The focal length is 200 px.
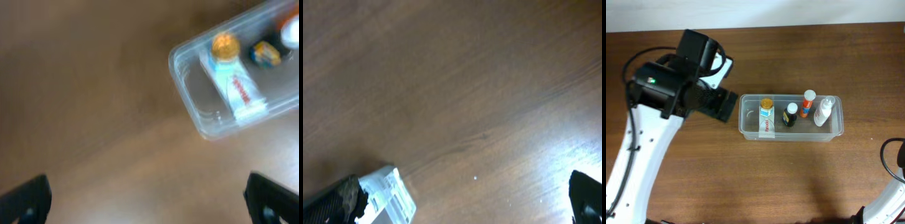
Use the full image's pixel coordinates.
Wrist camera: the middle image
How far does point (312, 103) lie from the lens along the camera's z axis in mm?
421

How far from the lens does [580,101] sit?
365 millimetres

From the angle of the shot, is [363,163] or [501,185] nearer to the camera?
[501,185]

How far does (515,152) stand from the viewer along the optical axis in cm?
38.3

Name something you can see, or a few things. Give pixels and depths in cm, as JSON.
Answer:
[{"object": "white tag", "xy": [392, 194], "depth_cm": 34.4}]

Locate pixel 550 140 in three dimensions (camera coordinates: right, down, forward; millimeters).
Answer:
(183, 53, 375)

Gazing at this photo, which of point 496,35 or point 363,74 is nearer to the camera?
point 496,35

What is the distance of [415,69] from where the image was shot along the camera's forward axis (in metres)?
0.394

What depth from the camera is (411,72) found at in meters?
0.395

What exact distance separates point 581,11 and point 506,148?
0.285m

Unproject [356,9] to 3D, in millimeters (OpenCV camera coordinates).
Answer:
(-190, -203, 400)

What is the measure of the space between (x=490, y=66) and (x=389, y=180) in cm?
27.7

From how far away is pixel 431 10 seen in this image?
0.385 m

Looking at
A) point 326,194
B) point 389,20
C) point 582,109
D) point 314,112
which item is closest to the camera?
point 326,194

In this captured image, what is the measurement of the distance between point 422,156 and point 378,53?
0.725ft

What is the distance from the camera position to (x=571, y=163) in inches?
14.69

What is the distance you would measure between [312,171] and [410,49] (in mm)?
328

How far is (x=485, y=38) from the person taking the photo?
1.235ft
